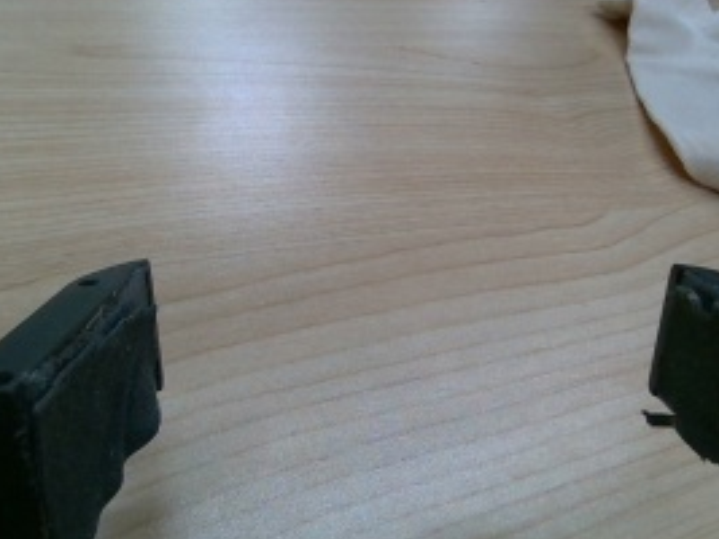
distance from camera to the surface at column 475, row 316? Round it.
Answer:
15 cm
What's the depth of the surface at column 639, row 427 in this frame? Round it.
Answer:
14 cm
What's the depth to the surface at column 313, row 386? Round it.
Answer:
13 cm
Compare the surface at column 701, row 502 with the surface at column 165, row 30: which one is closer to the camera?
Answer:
The surface at column 701, row 502
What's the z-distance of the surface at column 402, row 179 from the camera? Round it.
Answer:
18 cm
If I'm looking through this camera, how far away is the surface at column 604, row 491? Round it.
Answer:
12 cm
